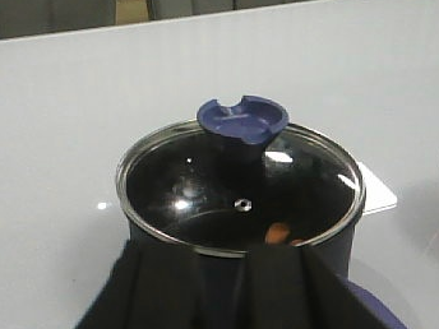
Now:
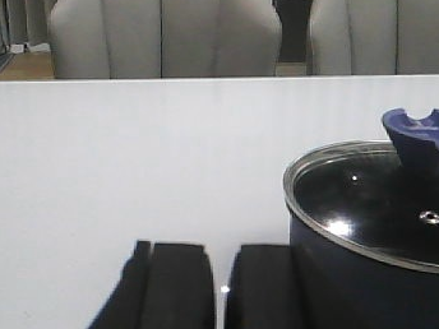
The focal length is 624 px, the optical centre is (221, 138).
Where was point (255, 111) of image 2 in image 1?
[94, 71]
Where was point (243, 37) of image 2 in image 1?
out of view
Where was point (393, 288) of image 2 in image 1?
[216, 274]
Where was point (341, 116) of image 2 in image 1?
[178, 67]
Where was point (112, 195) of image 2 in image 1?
out of view
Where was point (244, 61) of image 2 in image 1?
[81, 0]
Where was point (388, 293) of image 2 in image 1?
[213, 278]
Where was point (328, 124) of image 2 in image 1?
[166, 78]
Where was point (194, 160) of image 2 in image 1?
[35, 138]
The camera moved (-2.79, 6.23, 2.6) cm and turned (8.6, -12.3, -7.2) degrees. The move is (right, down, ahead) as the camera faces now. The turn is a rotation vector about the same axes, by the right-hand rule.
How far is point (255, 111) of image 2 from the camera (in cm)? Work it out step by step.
Same point in image 1: (94, 71)
Lens distortion: small
Without the rotation = (94, 71) rotated by (-8.6, 12.3, 7.2) degrees = (233, 159)
Parallax in y = 159 - 111 = 48 px
Pixels from centre = 159 - 138 = 21 px
Depth = (focal length * move down - pixels from centre * move ahead) / parallax = (624 * 6.23 - 21 * 2.6) / 48 = (3887.52 - 54.6) / 48 = 3832.92 / 48 = 79.9 cm
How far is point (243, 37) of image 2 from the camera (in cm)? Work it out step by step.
Same point in image 1: out of view, so can't triangulate
Estimated depth ~ 136.2 cm
